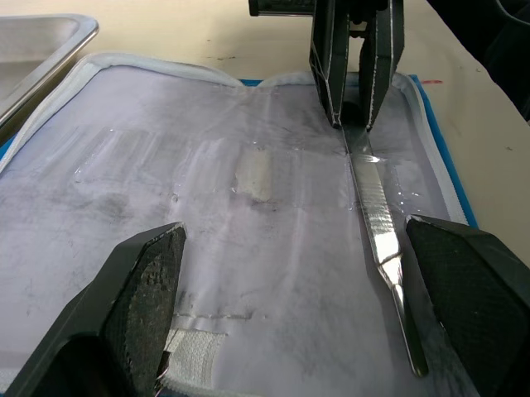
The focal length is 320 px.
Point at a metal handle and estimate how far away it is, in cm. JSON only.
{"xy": [415, 351], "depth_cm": 7.8}
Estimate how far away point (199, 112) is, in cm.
16.0
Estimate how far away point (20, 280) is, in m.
0.098
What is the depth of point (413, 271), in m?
0.091
